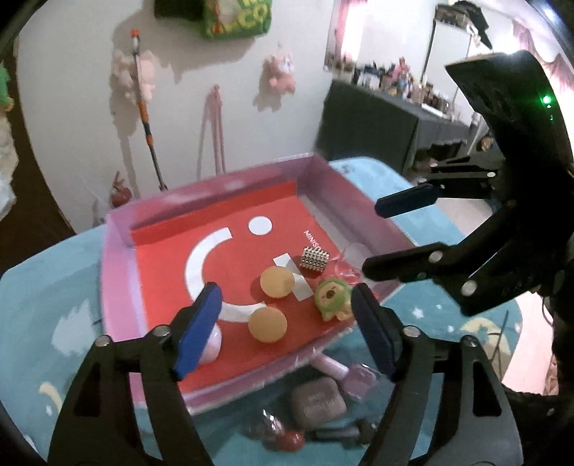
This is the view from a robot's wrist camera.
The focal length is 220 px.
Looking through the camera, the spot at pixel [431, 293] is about twenty-six centimetres away.
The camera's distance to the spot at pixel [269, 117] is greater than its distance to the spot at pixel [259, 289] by ninety-eight centimetres.
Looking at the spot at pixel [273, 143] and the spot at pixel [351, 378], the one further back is the spot at pixel [273, 143].
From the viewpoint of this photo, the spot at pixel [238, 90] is one hundred centimetres away.
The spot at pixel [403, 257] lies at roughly eleven centimetres from the camera.
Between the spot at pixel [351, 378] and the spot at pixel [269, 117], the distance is one hundred thirty-five centimetres.
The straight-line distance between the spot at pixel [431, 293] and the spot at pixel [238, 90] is one hundred twenty-one centimetres.
